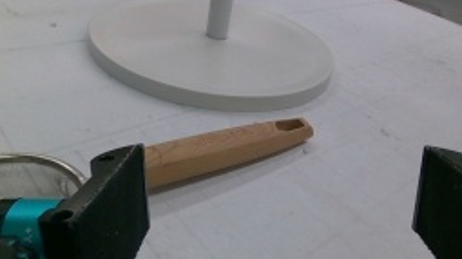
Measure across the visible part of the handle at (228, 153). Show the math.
Actual span ~ 2.2 cm
Endpoints: (222, 130), (233, 168)
Apparent span = sqrt((233 - 222)**2 + (168 - 130)**2) = 40 px
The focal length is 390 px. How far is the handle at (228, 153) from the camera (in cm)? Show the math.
Depth = focal length * actual span / apparent span = 390 * 2.2 / 40 = 21.5 cm
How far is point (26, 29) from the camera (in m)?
0.316
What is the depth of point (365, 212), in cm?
21.3
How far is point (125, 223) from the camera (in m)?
0.089
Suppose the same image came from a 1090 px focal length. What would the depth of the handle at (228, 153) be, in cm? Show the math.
Depth = focal length * actual span / apparent span = 1090 * 2.2 / 40 = 60.0 cm
